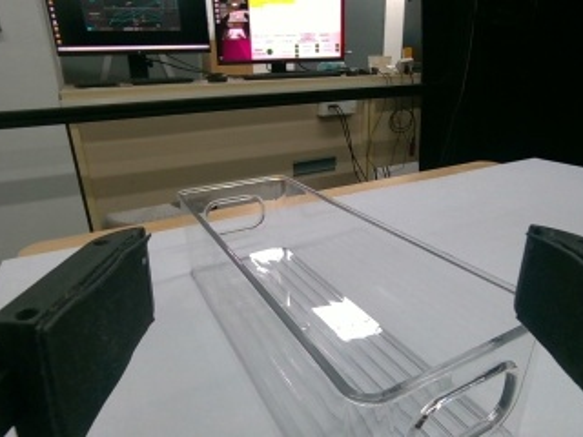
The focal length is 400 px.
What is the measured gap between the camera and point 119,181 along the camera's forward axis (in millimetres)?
1392

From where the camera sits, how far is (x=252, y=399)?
21.8 cm

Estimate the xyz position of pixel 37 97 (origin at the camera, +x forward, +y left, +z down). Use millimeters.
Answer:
(1170, 759, -362)

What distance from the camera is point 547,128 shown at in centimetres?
144.2

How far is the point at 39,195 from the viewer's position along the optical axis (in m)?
1.26

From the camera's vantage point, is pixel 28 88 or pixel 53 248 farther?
pixel 28 88

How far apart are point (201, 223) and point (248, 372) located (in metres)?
0.10

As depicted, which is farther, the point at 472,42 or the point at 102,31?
the point at 102,31

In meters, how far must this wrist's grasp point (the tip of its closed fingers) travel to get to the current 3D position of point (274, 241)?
0.26

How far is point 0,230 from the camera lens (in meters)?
1.24

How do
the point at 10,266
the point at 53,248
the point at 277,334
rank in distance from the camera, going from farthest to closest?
the point at 53,248 → the point at 10,266 → the point at 277,334

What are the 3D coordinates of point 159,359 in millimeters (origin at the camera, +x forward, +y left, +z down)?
(252, 85, 91)

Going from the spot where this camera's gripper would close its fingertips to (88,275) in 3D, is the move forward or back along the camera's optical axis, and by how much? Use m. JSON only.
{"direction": "back", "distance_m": 0.042}

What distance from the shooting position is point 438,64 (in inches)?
57.75

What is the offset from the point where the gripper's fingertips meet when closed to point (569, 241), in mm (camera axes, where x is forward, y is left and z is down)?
(-30, -49, -2)

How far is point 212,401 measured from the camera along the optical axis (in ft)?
0.72

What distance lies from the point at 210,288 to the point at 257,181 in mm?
109

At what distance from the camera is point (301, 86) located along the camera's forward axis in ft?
5.05

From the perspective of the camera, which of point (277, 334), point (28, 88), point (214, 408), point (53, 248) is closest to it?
point (277, 334)

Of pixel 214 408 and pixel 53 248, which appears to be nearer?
pixel 214 408

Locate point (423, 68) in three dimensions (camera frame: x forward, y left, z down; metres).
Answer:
(1.460, -0.490, -0.558)

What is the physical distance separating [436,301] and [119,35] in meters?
1.75

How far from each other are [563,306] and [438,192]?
484 mm

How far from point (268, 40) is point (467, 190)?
1.51 metres

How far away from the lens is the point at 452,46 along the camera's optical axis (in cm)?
144.6

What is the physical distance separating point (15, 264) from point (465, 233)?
44.3 centimetres

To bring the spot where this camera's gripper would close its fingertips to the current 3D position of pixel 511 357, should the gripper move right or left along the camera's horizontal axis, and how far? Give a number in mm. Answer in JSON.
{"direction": "right", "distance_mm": 73}
